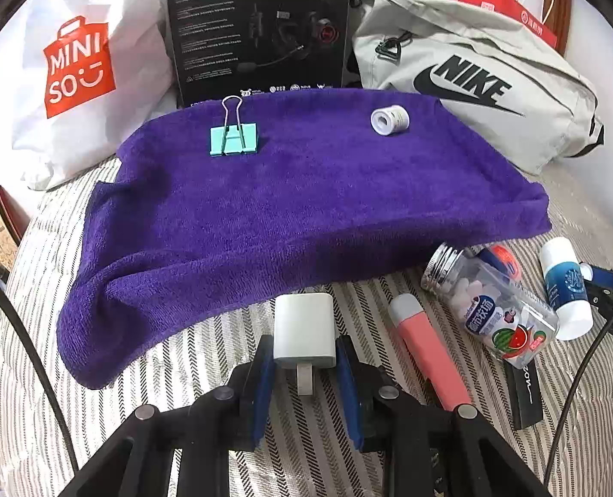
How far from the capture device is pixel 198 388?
10.8 centimetres

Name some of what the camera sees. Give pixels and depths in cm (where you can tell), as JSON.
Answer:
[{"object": "mint binder clip", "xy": [234, 137], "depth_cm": 21.2}, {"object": "small white jar", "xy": [389, 119], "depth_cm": 23.4}, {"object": "clear candy bottle", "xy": [494, 308]}, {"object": "purple towel", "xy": [292, 201], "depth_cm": 18.0}, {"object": "white charger plug", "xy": [305, 332], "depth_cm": 10.0}, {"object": "grey Nike bag", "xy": [481, 85], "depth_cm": 22.1}]

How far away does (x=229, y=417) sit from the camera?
6.4cm

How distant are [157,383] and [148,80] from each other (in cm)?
29.9

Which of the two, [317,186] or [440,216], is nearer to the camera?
[440,216]

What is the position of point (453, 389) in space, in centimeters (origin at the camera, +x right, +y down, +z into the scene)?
(7.1, 6.5, 9.8)

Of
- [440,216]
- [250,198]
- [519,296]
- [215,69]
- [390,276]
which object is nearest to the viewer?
[519,296]

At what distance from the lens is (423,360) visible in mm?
111

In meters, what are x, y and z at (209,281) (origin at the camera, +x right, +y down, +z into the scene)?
(-0.043, 0.014, 0.111)

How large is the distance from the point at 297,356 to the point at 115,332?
3.54 inches

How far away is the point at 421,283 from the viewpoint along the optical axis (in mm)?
138

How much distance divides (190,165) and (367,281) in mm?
175

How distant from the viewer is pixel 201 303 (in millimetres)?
120

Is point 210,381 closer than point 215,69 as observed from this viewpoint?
Yes

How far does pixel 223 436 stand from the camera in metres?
0.056

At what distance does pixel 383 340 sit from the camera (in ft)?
0.414

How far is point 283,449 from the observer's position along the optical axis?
0.092 meters

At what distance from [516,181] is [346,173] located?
0.162 metres
